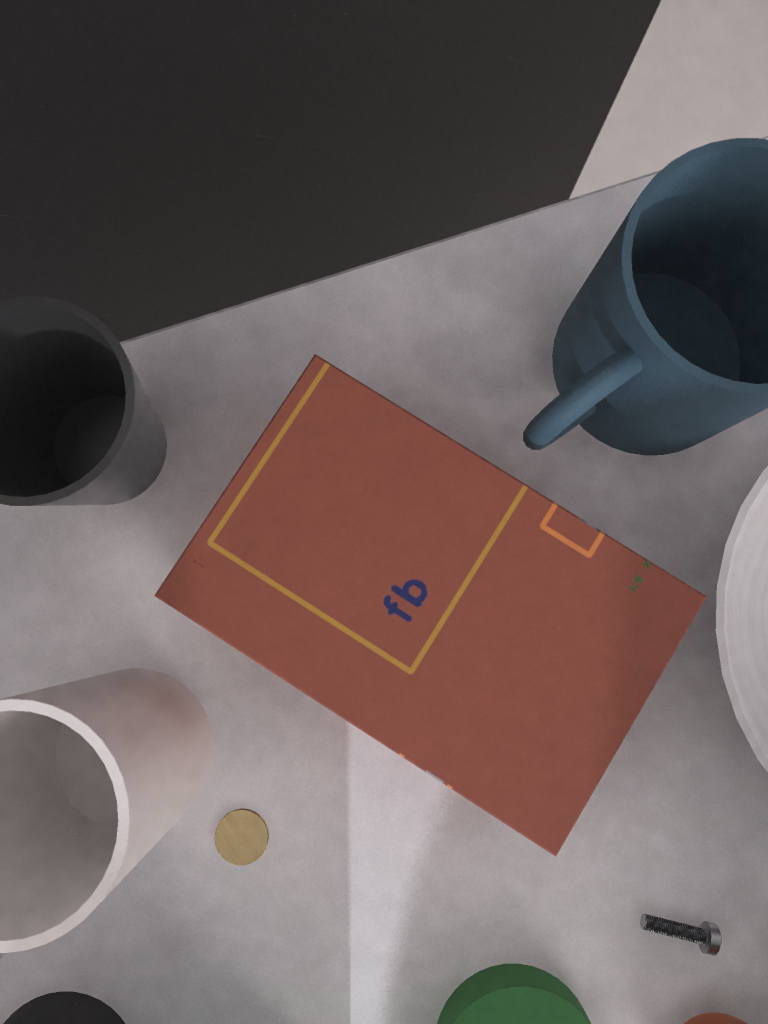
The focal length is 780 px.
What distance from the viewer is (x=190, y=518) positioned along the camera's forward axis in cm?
33.0

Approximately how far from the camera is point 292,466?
26.9 cm

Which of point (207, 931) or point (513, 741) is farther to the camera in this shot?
point (207, 931)

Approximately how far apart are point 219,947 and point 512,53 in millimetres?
585

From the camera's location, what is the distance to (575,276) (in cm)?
34.4

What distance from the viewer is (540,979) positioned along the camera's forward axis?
0.982 ft

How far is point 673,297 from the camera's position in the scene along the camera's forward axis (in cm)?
33.9

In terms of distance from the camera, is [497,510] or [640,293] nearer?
[497,510]

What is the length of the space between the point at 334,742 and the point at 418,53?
459mm

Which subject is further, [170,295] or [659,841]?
[170,295]

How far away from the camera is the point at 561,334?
1.065ft

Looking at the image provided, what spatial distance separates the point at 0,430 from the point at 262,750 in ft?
0.527

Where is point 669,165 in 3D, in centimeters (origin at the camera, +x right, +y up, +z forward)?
(8.9, 10.8, 24.6)

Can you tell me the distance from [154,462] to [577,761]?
0.194m

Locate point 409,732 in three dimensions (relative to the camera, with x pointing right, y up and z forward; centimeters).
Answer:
(0.8, -7.3, 25.8)

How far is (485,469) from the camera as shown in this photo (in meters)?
0.269

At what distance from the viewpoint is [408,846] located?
1.033 feet
